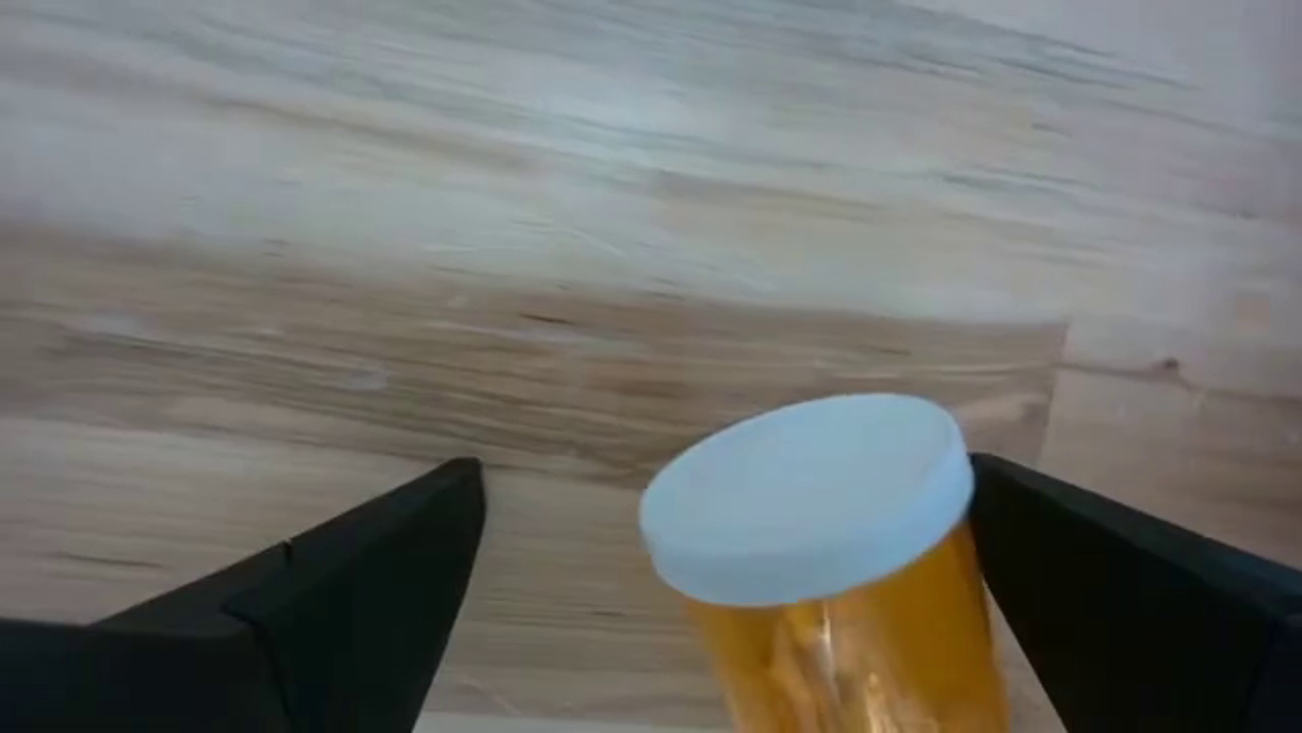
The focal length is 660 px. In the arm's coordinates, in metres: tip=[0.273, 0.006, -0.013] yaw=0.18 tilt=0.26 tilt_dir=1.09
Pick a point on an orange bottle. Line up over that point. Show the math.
Orange bottle: pixel (835, 540)
Spot straight below the gripper: (718, 487)
Error right in the image ≈ 0.010 m
Error up in the image ≈ 0.000 m
Image right, in the arm's axes = (cos(yaw), sin(yaw)) = (cos(0.18), sin(0.18)) = (0.984, 0.179)
Image up, in the arm's axes = (-sin(yaw), cos(yaw)) = (-0.179, 0.984)
Move = error right * image right + error up * image up = 0.010 * (0.984, 0.179) + 0.000 * (-0.179, 0.984) = (0.010, 0.002) m
New position = tip + move = (0.273, 0.006) + (0.010, 0.002) = (0.283, 0.008) m
Length of the move = sqrt(0.010^2 + 0.002^2) = 0.010 m
Already lined up (within 0.02 m)? 0.010 < 0.02, so yes
